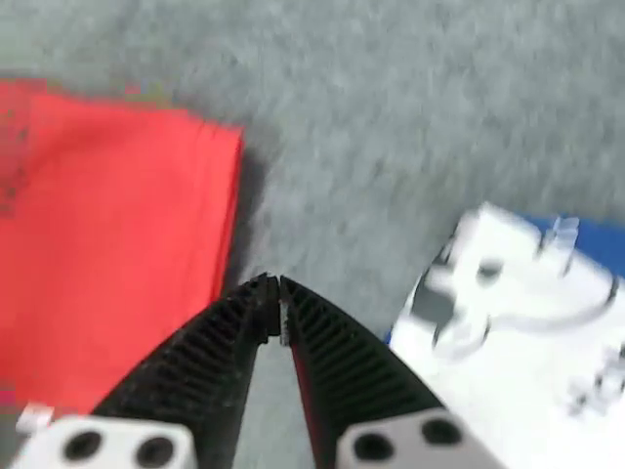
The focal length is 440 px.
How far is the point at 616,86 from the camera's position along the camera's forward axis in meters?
0.219

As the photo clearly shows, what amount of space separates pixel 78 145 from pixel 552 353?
22.9 centimetres

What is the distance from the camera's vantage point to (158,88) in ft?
0.665

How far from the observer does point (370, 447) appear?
0.076m

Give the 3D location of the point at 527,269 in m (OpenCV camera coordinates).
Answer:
(0.090, 0.017, 0.181)

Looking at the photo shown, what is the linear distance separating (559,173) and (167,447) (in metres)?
0.224

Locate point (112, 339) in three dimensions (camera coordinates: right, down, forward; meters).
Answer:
(-0.091, 0.052, 0.209)

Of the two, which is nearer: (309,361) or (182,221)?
(309,361)

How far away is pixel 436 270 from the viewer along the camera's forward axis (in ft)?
0.631

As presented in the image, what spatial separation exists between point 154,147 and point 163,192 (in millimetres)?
21

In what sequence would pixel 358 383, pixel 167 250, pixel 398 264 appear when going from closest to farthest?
pixel 358 383 < pixel 167 250 < pixel 398 264

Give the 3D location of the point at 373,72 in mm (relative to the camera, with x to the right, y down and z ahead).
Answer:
(31, -73, 209)

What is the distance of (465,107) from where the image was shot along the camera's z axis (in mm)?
215

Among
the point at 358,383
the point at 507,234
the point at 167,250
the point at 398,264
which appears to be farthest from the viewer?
the point at 398,264

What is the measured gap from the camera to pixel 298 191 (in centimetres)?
21.8

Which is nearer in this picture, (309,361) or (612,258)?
(309,361)

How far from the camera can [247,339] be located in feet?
0.361

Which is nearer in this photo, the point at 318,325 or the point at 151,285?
the point at 318,325

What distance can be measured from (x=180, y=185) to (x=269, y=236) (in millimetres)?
50

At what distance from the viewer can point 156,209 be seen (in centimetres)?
20.2

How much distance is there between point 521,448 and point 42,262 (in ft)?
0.777

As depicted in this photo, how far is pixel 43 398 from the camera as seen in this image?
218 mm

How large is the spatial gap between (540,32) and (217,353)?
209mm
